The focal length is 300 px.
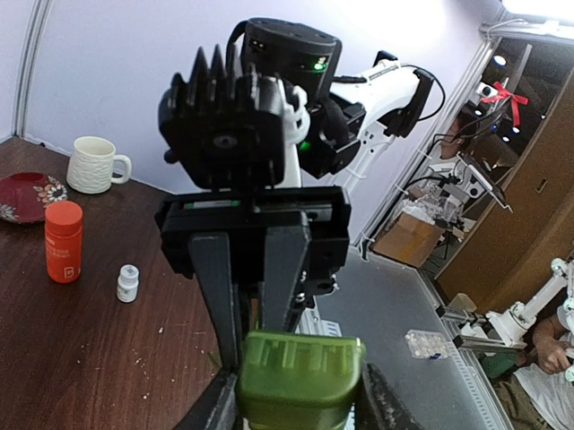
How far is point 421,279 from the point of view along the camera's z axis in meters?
0.906

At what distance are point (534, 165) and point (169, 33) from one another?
9.936ft

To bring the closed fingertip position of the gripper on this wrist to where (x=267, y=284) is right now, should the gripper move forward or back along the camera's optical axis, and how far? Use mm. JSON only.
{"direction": "forward", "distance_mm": 30}

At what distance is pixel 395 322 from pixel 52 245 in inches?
26.24

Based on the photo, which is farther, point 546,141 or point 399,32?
point 546,141

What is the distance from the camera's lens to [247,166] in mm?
99

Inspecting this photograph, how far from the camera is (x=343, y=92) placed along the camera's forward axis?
0.285 m

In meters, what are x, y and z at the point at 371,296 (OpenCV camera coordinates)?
(0.182, 0.171, 0.689)

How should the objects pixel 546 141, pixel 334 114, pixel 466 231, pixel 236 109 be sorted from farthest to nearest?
pixel 466 231 → pixel 546 141 → pixel 334 114 → pixel 236 109

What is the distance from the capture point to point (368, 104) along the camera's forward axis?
294 millimetres

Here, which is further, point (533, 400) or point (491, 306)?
point (491, 306)

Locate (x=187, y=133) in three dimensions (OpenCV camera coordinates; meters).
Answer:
(-0.030, -0.025, 0.078)

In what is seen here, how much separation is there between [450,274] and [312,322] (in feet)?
9.364

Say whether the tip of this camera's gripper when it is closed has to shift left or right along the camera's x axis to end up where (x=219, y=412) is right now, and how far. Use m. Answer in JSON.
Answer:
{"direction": "left", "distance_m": 0.021}

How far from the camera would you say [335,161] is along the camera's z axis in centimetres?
24.7

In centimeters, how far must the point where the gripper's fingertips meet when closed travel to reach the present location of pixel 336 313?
51.0

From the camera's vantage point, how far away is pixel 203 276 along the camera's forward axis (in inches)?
4.84

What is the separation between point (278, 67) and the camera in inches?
6.11

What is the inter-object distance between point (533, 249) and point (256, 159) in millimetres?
2768

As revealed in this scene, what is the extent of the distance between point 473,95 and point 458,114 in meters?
0.067

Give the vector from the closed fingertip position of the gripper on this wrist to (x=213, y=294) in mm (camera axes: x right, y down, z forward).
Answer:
(-35, -24, 27)

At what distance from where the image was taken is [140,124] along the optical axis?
0.616 m

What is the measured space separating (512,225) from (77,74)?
309.5 centimetres

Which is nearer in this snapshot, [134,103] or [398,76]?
[398,76]

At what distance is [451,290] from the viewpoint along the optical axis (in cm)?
275.7

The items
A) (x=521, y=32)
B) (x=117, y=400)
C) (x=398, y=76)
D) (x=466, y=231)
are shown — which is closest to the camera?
(x=117, y=400)

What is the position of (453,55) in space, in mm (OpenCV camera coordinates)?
(396, -421, 607)
